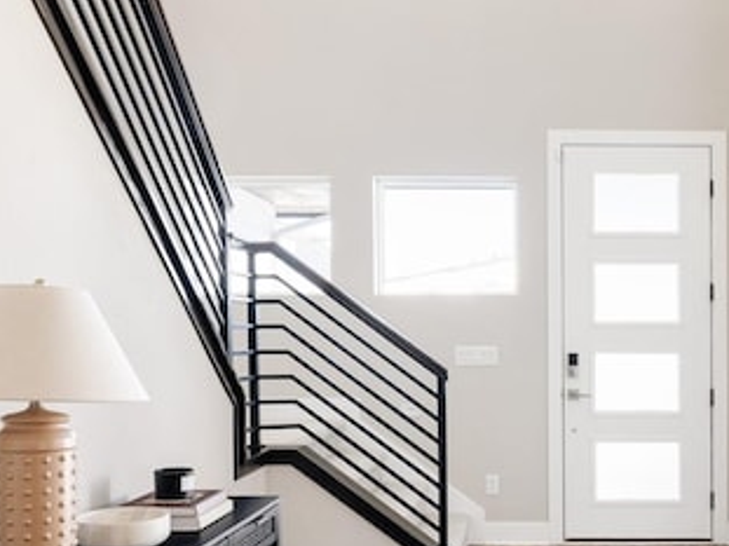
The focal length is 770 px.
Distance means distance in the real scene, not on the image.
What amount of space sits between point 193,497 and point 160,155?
1.28m

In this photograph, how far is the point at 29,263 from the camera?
6.94 ft

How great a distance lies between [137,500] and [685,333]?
137 inches

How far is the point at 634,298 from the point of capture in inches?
184

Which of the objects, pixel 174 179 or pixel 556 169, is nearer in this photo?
pixel 174 179

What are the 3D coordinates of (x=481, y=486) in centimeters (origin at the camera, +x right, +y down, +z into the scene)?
(74, 135, 471)

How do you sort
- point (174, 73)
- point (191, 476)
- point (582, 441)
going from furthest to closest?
point (582, 441), point (174, 73), point (191, 476)

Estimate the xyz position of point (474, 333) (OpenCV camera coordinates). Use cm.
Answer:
(71, 39, 480)

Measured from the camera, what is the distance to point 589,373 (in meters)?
4.68

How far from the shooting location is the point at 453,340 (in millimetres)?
4819

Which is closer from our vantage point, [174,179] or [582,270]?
[174,179]

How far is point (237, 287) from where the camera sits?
511cm

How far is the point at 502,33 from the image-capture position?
4.88 m

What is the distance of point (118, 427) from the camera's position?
2490 millimetres

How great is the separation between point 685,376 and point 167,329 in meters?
3.24

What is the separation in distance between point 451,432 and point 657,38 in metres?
2.82

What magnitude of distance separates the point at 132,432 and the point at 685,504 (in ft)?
11.4

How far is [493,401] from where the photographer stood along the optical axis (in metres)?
4.74

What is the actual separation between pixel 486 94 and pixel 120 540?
3673mm

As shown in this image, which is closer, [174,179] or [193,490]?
[193,490]

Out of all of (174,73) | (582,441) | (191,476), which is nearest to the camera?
(191,476)

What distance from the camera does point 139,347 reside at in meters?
2.65

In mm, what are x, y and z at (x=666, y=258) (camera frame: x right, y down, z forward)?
(1925, -94, 4658)
